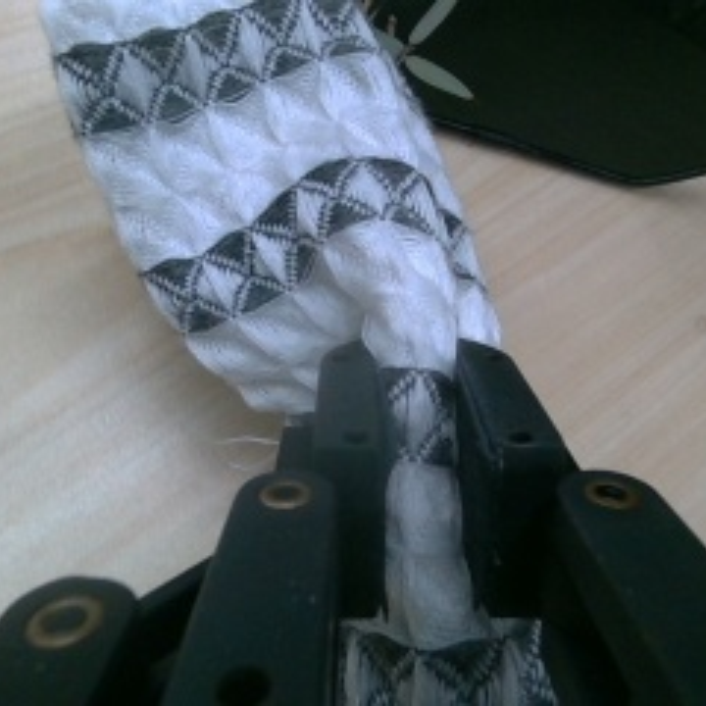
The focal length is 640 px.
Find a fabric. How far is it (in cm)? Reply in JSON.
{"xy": [251, 130], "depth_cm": 9.2}
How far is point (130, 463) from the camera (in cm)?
13.5
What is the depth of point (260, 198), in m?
0.092
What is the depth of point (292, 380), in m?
0.098
